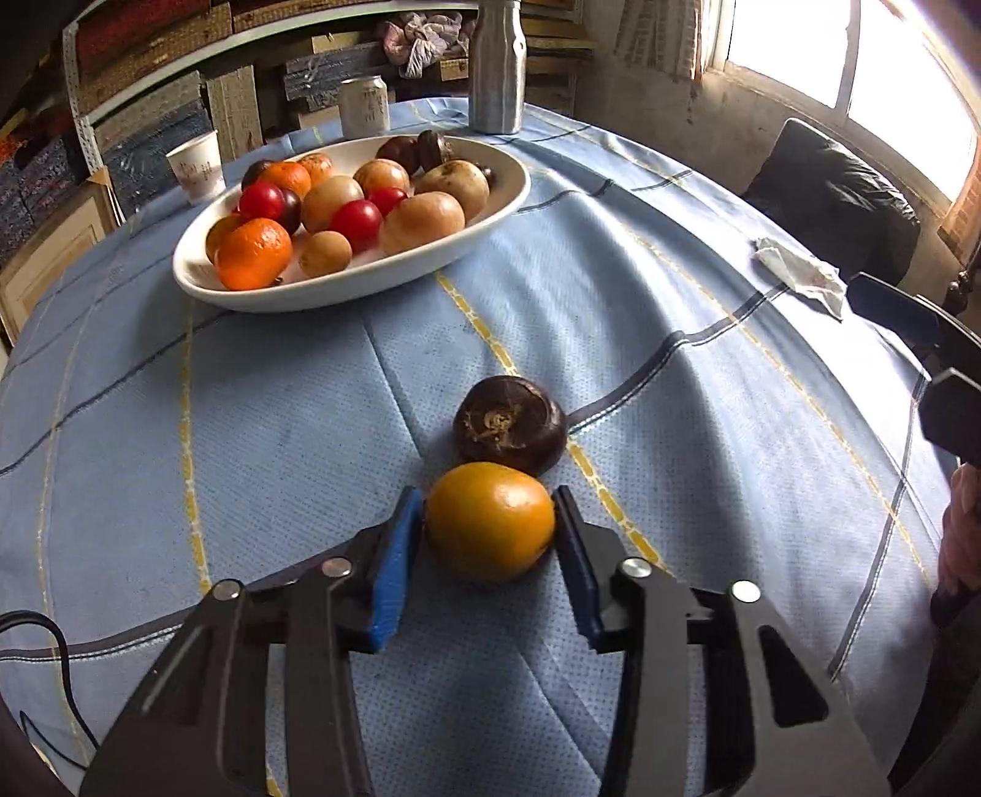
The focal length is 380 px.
Question: Do you know how wide the orange fruit at (488,515) is in centimetres? Return JSON.
Answer: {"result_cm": 3.6}

Question: How far apart, point to point, are the metal bottle at (495,114) and the white plate at (373,272) in centimetres? Return JSON.
Answer: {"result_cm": 37.5}

Question: Q: distance between the orange fruit at (488,515) and the blue cloth at (182,444) in centimetres? Return JSON.
Answer: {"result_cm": 15.1}

